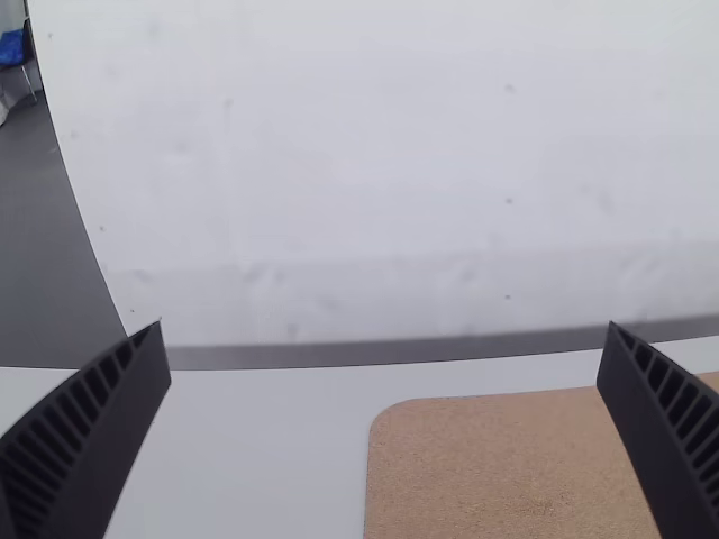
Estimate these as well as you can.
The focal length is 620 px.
Query: Depth reading at point x=64, y=349? No need to be exact. Answer in a sentence.
Result: From the viewpoint of this photo, point x=64, y=349 is 185 centimetres away.
Query: Depth reading at point x=385, y=267? No need to be exact. Answer in a sentence.
Result: From the viewpoint of this photo, point x=385, y=267 is 82 centimetres away.
Query: Depth reading at point x=83, y=400? No need to be exact. Answer in a sentence.
Result: From the viewpoint of this photo, point x=83, y=400 is 10 centimetres away.
